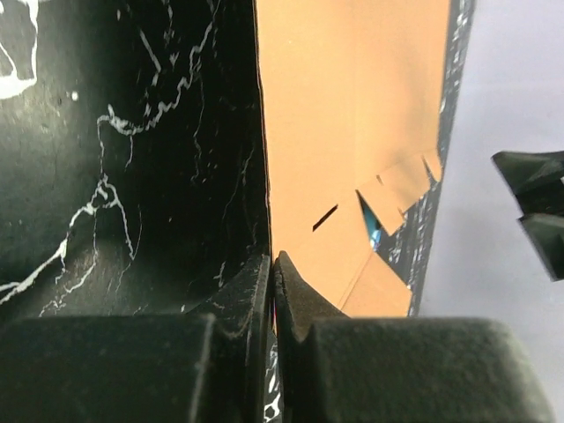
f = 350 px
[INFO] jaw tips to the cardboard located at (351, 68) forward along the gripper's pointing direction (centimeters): 21
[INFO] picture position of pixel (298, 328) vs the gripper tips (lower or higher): lower
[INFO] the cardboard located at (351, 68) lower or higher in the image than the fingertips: higher
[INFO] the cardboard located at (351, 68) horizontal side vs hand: right
